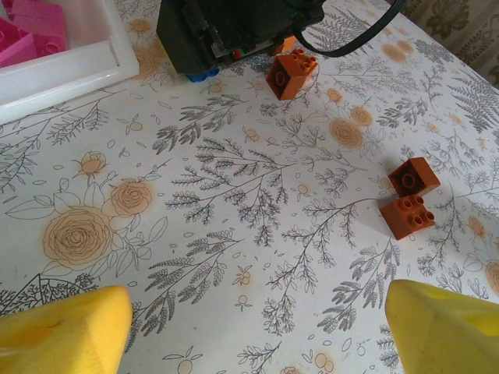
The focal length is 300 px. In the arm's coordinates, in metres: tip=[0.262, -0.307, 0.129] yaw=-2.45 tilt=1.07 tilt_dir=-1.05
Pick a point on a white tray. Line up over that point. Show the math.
White tray: pixel (99, 58)
Going straight down, the gripper lands at: (203, 344)
Error right in the image ≈ -0.099 m
Error up in the image ≈ 0.177 m
Image right, in the arm's axes = (cos(yaw), sin(yaw)) = (cos(-2.45), sin(-2.45)) = (-0.770, -0.638)
Image up, in the arm's axes = (-sin(yaw), cos(yaw)) = (0.638, -0.770)
Move = error right × image right + error up × image up = -0.099 × (-0.770, -0.638) + 0.177 × (0.638, -0.770) = (0.189, -0.073) m
New position = tip + move = (0.262, -0.307) + (0.189, -0.073) = (0.451, -0.380) m
Distance to move = √(0.189² + (-0.073)²) = 0.203 m
Already lined up (within 0.02 m)? 0.203 ≥ 0.02, so no
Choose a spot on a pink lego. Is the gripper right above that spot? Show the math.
Pink lego: pixel (49, 31)
Going straight down, the gripper lands at: (203, 344)
Error right in the image ≈ -0.140 m
Error up in the image ≈ 0.200 m
Image right, in the arm's axes = (cos(yaw), sin(yaw)) = (cos(-2.45), sin(-2.45)) = (-0.770, -0.638)
Image up, in the arm's axes = (-sin(yaw), cos(yaw)) = (0.638, -0.770)
Move = error right × image right + error up × image up = -0.140 × (-0.770, -0.638) + 0.200 × (0.638, -0.770) = (0.235, -0.065) m
New position = tip + move = (0.262, -0.307) + (0.235, -0.065) = (0.497, -0.372) m
Distance to move = √(0.235² + (-0.065)²) = 0.244 m
Lined up (within 0.02 m)? 0.244 ≥ 0.02, so no
